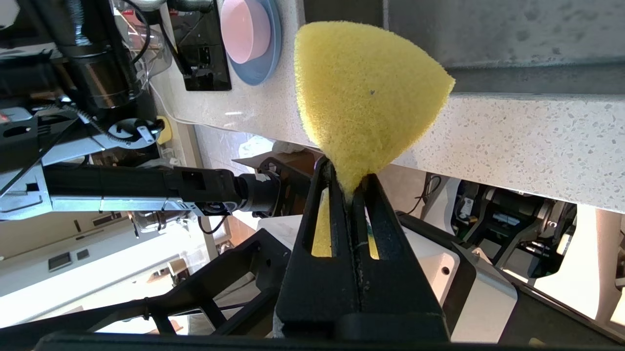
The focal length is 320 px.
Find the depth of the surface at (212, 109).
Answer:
91.4 centimetres
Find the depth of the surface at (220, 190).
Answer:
60.8 centimetres
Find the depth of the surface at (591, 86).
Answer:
30.4 centimetres
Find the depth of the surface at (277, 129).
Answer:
67.4 centimetres
